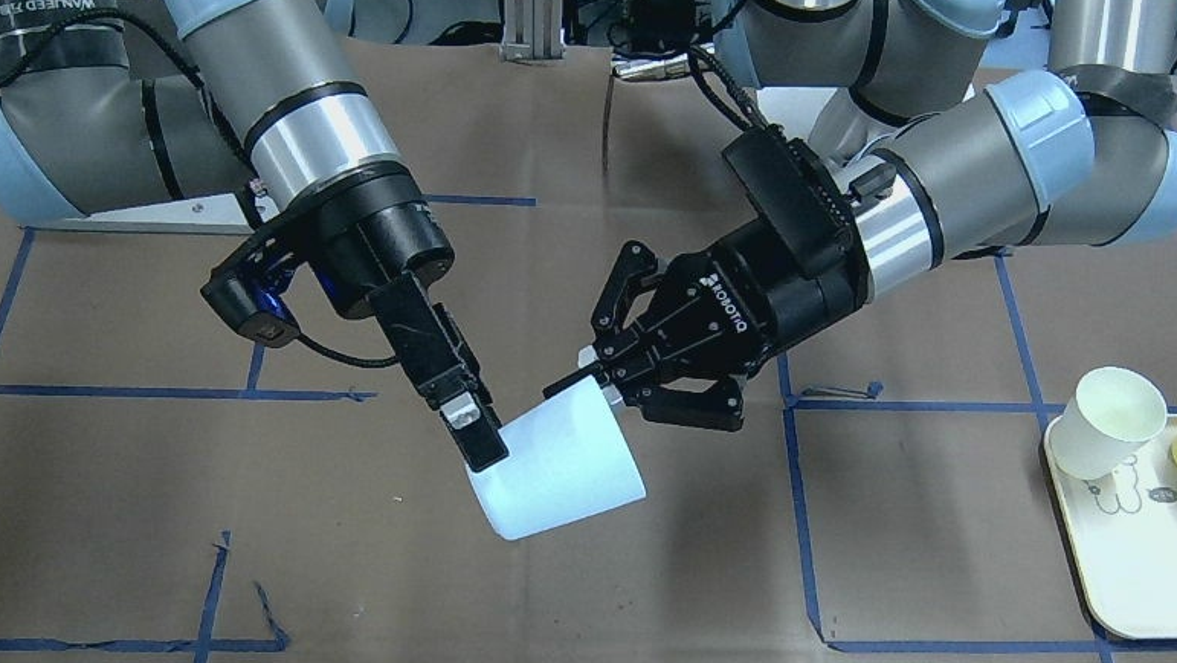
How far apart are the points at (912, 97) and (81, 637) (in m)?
0.868
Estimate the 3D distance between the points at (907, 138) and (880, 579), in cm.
41.4
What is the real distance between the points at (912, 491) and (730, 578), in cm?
18.8
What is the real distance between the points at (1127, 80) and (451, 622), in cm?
61.3
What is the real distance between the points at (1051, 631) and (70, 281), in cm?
94.3
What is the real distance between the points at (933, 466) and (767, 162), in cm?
49.0
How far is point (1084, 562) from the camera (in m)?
0.909
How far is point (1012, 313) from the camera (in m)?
1.046
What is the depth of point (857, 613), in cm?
88.0
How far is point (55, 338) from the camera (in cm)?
98.4
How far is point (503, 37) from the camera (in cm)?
116.8
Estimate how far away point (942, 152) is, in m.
0.579
